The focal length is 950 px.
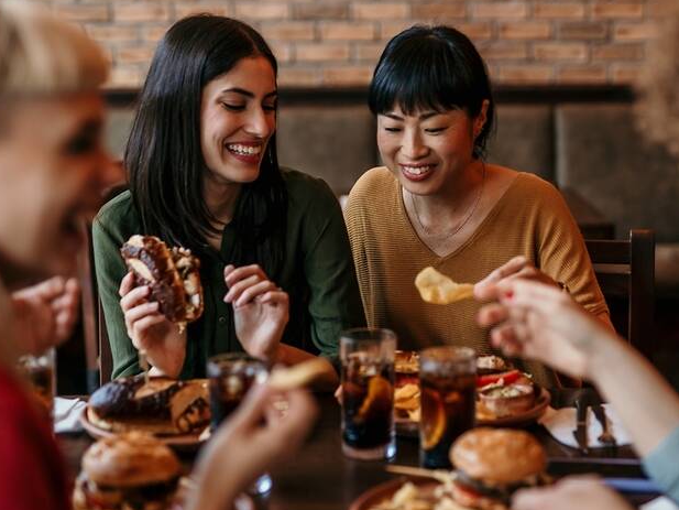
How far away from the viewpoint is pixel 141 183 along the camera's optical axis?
7.20 feet

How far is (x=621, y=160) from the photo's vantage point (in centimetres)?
468

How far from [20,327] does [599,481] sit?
2.85 ft

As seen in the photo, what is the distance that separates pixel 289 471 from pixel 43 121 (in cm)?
66

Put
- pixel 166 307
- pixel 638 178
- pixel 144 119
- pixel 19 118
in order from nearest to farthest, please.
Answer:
pixel 19 118
pixel 166 307
pixel 144 119
pixel 638 178

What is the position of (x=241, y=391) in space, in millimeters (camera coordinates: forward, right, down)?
(1367, -141, 196)

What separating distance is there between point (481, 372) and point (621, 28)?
351 centimetres

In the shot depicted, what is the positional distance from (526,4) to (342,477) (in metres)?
3.82

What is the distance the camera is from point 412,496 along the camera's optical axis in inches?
48.7

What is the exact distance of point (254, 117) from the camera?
2128 millimetres

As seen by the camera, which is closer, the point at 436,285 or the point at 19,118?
the point at 19,118

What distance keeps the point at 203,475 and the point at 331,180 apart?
3774 millimetres

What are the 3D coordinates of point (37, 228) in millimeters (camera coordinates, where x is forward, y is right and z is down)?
(1009, -318, -28)

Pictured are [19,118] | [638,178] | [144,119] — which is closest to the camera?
[19,118]

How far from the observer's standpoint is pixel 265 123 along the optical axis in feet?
6.98

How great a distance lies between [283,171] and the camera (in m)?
2.33

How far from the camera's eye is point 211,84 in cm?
212

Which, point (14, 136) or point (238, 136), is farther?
point (238, 136)

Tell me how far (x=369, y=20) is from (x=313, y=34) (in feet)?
0.95

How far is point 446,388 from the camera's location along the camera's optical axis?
1.40 metres

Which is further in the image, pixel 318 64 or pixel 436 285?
pixel 318 64

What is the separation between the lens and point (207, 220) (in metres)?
2.21

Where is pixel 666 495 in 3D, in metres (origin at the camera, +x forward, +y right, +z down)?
(1.26, 0.44, 0.32)
